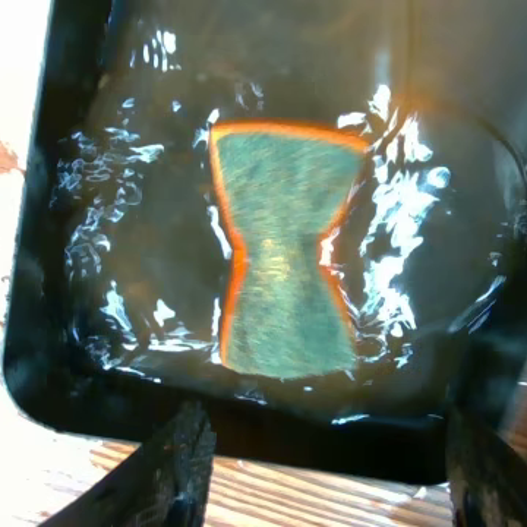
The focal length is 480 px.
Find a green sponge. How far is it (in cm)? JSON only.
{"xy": [284, 166], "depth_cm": 16.2}
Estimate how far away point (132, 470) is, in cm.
6.8
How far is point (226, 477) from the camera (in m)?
0.23
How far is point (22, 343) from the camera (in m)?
0.16
